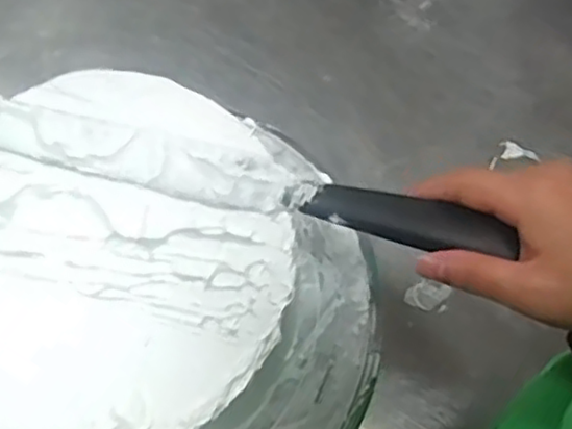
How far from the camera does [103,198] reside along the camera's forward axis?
0.368 metres

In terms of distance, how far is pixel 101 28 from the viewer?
0.699m

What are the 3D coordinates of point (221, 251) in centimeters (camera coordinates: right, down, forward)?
(-3.1, 1.8, 35.4)

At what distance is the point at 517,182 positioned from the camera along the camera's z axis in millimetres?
322

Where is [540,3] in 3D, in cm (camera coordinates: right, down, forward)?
(23.5, -19.5, 66.7)

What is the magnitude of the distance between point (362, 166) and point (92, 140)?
31.6 cm

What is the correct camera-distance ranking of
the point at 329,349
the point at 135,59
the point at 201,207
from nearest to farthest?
the point at 201,207
the point at 329,349
the point at 135,59

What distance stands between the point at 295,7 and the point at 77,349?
454mm

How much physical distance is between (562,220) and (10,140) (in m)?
0.275

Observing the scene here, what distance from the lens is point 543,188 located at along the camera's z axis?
0.315 m

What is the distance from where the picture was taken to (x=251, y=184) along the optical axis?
362 millimetres

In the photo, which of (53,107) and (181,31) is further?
(181,31)

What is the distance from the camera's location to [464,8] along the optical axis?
26.68 inches

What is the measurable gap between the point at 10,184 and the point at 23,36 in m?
0.371

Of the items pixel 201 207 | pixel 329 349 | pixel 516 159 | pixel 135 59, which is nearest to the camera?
pixel 201 207

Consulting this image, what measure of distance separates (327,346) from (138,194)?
14.8 centimetres

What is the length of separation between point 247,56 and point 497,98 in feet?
0.759

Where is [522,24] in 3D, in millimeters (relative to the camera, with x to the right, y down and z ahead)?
(217, -175, 663)

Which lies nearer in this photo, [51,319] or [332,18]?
[51,319]

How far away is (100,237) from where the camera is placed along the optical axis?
0.359 metres

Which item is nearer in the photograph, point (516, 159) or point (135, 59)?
point (516, 159)

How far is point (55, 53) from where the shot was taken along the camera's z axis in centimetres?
68.9

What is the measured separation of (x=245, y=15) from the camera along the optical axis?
2.291 ft
